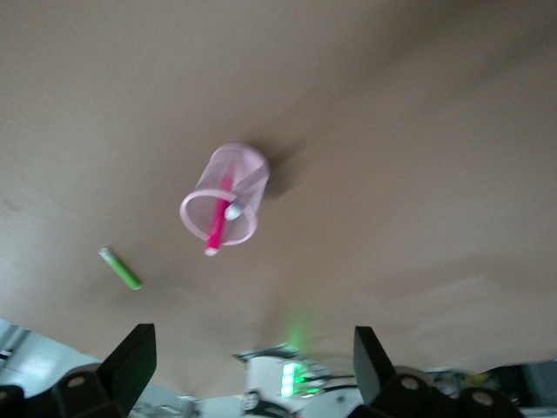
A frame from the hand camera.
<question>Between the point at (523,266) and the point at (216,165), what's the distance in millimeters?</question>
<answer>477 mm</answer>
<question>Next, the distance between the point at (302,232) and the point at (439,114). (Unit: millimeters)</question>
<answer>260 mm</answer>
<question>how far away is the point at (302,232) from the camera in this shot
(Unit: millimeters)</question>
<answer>535 mm</answer>
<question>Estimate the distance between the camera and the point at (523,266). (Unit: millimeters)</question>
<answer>505 mm</answer>
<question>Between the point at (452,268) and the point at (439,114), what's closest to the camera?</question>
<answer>The point at (439,114)</answer>
